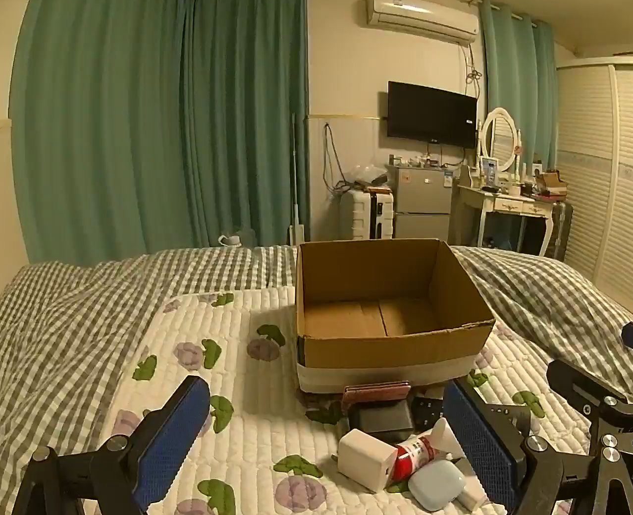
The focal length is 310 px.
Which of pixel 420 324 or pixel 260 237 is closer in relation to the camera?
pixel 420 324

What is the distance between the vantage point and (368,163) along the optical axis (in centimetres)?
218.5

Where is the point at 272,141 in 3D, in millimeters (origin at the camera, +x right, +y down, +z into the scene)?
(-330, -884, 2174)

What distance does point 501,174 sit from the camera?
1960mm

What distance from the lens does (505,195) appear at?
6.029 ft

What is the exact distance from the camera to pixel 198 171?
2150 mm

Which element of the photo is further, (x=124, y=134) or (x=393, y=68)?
(x=393, y=68)

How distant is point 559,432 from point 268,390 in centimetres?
36.8

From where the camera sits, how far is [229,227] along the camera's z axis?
7.634 ft

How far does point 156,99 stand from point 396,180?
1.61 m

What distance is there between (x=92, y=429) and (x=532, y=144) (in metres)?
3.03

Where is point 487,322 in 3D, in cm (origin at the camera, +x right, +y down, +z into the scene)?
(18.4, 6.6, 28.7)

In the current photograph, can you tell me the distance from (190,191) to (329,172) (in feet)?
3.47

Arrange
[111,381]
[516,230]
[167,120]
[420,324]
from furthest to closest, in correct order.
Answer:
[516,230], [167,120], [420,324], [111,381]

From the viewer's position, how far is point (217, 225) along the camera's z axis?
2313 mm

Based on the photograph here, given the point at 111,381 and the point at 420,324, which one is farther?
the point at 420,324

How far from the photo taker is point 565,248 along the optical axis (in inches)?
77.34

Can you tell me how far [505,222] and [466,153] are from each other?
67.5cm

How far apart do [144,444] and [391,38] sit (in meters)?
2.60

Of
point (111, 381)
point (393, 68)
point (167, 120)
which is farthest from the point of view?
point (393, 68)

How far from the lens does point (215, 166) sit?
2.18 m

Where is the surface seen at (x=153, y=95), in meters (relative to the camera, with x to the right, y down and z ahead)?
(-0.982, -1.016, 1.473)

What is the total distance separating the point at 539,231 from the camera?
2034mm
